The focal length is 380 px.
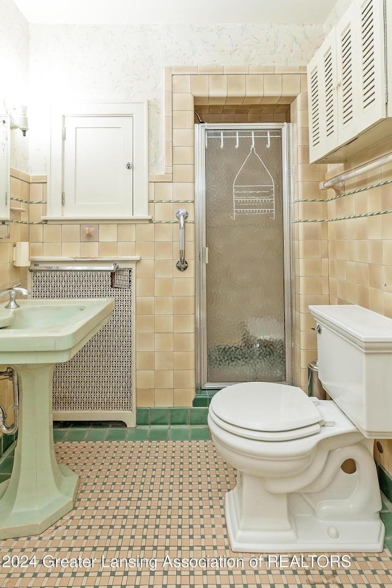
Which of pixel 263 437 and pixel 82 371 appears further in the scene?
pixel 82 371

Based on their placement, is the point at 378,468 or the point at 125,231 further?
the point at 125,231

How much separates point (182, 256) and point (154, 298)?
312mm

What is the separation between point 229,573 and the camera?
129 cm

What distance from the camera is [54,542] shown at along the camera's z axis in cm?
142

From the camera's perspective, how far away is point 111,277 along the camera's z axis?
2322 mm

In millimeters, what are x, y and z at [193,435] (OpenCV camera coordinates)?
(-16, 832, 2240)

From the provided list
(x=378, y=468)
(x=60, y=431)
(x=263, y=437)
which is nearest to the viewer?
(x=263, y=437)

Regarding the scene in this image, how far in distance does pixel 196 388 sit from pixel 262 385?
0.88 metres

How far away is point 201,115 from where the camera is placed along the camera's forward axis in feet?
8.45

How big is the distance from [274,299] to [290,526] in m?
1.39

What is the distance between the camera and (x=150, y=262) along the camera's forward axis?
2.33 m

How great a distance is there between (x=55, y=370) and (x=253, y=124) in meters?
2.00

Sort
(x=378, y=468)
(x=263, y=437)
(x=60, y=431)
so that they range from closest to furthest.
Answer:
(x=263, y=437) < (x=378, y=468) < (x=60, y=431)

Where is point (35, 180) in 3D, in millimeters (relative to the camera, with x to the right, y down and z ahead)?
(-967, -682, 2305)

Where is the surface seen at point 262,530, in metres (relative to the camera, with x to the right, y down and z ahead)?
(0.24, 0.87, 1.40)

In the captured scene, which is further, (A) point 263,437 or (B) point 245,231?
(B) point 245,231

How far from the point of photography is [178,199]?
231cm

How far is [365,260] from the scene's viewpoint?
1.82 m

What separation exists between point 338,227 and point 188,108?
113cm

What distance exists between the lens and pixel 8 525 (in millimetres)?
1450

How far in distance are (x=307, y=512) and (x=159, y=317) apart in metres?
1.29

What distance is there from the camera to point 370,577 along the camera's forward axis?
1.26 meters
